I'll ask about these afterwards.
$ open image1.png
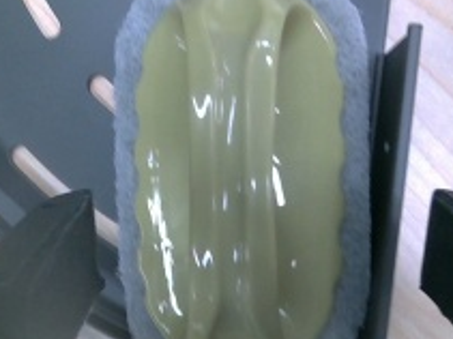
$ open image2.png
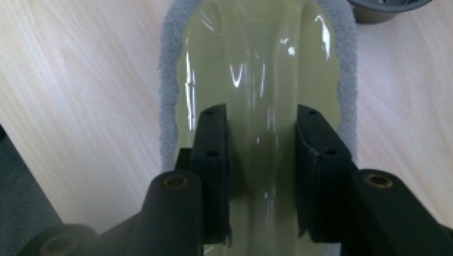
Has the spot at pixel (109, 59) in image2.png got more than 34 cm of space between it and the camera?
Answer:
no
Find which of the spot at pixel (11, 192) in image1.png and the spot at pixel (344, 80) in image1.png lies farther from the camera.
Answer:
the spot at pixel (11, 192) in image1.png
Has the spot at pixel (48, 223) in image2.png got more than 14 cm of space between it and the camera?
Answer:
yes
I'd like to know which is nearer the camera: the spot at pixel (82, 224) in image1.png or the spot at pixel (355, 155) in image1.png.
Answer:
the spot at pixel (82, 224) in image1.png
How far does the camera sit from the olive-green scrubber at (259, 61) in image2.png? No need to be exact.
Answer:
9 cm
